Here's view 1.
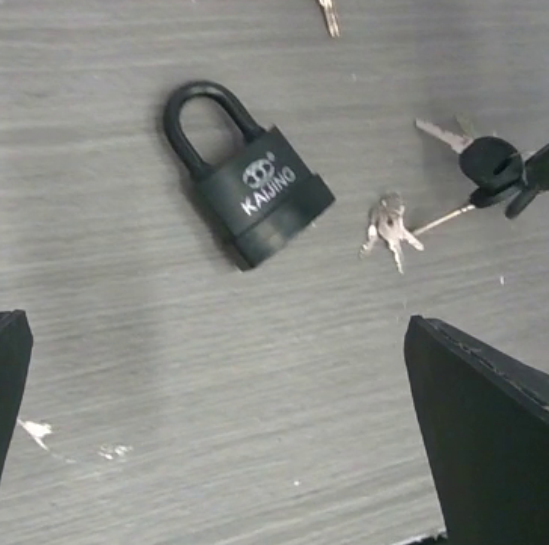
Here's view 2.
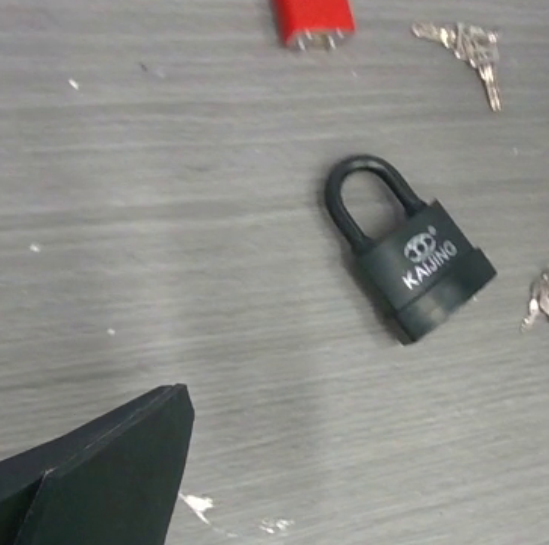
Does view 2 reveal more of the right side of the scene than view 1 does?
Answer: no
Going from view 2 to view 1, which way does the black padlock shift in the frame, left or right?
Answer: left
